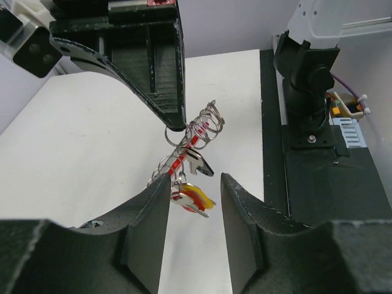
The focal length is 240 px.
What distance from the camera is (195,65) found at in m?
0.65

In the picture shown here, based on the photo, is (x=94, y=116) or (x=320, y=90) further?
(x=94, y=116)

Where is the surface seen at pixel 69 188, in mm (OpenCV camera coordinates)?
(-253, 74, 471)

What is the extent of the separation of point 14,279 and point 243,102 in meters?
0.52

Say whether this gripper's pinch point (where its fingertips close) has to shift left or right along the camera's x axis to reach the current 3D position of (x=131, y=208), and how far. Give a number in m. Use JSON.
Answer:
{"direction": "left", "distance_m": 0.023}

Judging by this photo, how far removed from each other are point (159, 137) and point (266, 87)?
0.26 m

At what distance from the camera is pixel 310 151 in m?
0.40

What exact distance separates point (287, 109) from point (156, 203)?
1.360 ft

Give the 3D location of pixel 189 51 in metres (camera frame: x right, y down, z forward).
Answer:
(-0.022, -0.301, 0.724)

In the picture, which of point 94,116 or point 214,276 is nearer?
point 214,276

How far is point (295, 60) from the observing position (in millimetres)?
355

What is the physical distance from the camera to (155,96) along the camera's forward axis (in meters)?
0.18

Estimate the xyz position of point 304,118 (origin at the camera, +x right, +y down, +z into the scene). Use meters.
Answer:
(0.193, -0.057, 0.431)

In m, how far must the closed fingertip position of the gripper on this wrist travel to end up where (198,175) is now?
0.28

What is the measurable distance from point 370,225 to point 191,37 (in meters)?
0.74

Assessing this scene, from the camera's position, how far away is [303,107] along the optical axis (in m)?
0.42

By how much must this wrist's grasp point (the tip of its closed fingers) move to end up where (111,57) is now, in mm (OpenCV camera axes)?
(-64, -88, 33)

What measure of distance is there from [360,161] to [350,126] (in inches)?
3.04

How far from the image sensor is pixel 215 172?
42.1cm

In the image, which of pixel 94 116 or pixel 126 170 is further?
pixel 94 116

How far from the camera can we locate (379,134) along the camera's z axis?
0.40 m

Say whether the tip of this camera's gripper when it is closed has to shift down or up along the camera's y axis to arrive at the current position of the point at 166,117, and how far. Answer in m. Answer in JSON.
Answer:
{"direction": "up", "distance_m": 0.042}

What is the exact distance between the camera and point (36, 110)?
0.69 metres

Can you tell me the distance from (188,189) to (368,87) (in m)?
0.46

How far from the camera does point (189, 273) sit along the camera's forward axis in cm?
32.7

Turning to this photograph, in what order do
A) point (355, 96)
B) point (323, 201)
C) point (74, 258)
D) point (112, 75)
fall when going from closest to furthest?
1. point (74, 258)
2. point (112, 75)
3. point (323, 201)
4. point (355, 96)

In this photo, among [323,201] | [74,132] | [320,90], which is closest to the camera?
[323,201]
